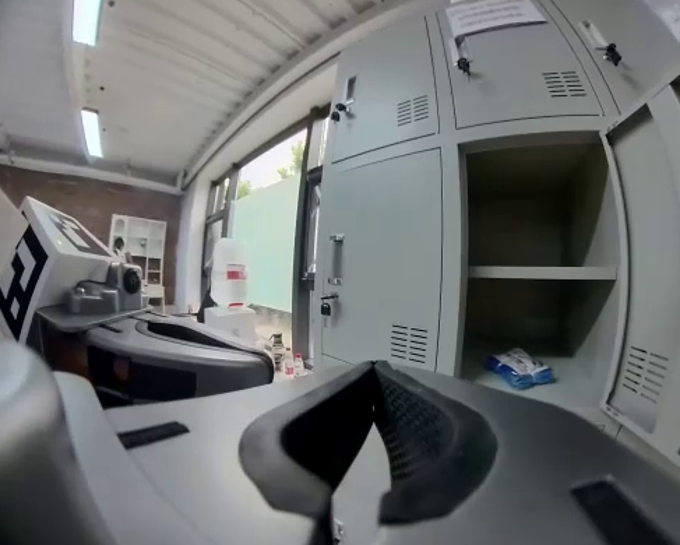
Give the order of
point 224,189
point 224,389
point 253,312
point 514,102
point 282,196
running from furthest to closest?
point 224,189 > point 282,196 > point 253,312 > point 514,102 > point 224,389

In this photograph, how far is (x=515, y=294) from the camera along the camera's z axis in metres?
0.520

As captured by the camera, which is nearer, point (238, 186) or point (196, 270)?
point (238, 186)

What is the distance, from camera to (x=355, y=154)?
42.4 centimetres

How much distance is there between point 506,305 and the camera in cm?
54.0

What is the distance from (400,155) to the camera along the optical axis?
35.4cm

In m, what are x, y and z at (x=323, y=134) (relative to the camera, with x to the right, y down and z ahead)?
(-0.182, -1.201, 1.655)

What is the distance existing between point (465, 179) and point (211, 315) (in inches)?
62.91

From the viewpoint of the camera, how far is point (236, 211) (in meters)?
2.649

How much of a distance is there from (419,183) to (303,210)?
1.451 meters

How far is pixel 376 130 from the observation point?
15.30 inches

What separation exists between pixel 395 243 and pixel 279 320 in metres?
1.831

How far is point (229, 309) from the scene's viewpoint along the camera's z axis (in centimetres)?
140.3

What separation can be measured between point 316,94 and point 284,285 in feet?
5.603

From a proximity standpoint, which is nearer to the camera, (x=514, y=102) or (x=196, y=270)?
(x=514, y=102)

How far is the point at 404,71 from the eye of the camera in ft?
1.119

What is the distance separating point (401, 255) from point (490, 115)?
11.58 inches

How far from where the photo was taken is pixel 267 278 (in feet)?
6.889

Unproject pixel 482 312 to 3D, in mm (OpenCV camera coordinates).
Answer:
(460, 140, 591)

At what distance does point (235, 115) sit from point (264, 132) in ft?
1.425

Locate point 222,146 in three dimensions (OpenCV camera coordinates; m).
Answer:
(-1.603, -1.612, 2.402)

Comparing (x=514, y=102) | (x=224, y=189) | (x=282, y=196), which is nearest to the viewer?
(x=514, y=102)

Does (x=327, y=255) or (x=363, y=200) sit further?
(x=327, y=255)
